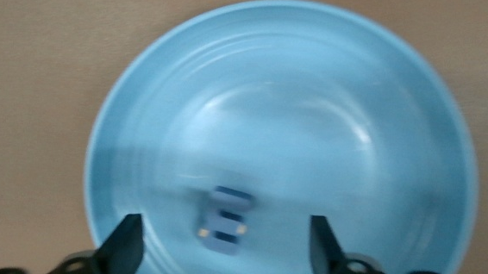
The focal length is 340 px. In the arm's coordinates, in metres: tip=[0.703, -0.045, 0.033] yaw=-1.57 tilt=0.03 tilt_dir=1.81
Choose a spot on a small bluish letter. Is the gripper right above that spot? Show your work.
Small bluish letter: at (225, 221)
Going straight down, the gripper lands at: (230, 215)
Gap right in the picture ≈ -0.003 m
Gap up in the picture ≈ -0.003 m
Picture right, in the arm's axes = (cos(yaw), sin(yaw)) = (cos(-1.57), sin(-1.57)) = (0.001, -1.000)
Picture up, in the arm's axes = (-sin(yaw), cos(yaw)) = (1.000, 0.001)
Move = gap right × picture right + gap up × picture up = -0.003 × (0.001, -1.000) + (-0.003) × (1.000, 0.001) = (-0.003, 0.003) m
New position = tip + move = (0.703, -0.045) + (-0.003, 0.003) = (0.700, -0.042) m
Length of the move = √((-0.003)² + 0.003²) = 0.004 m
Lined up (within 0.02 m)? 0.004 < 0.02, so yes
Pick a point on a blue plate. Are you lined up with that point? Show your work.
Blue plate: at (313, 108)
Going straight down, the gripper lands at: (230, 215)
Gap right in the picture ≈ 0.047 m
Gap up in the picture ≈ 0.061 m
Picture right, in the arm's axes = (cos(yaw), sin(yaw)) = (cos(-1.57), sin(-1.57)) = (0.001, -1.000)
Picture up, in the arm's axes = (-sin(yaw), cos(yaw)) = (1.000, 0.001)
Move = gap right × picture right + gap up × picture up = 0.047 × (0.001, -1.000) + 0.061 × (1.000, 0.001) = (0.061, -0.047) m
New position = tip + move = (0.703, -0.045) + (0.061, -0.047) = (0.764, -0.092) m
Length of the move = √(0.061² + (-0.047)²) = 0.077 m
Lined up (within 0.02 m)? 0.077 ≥ 0.02, so no
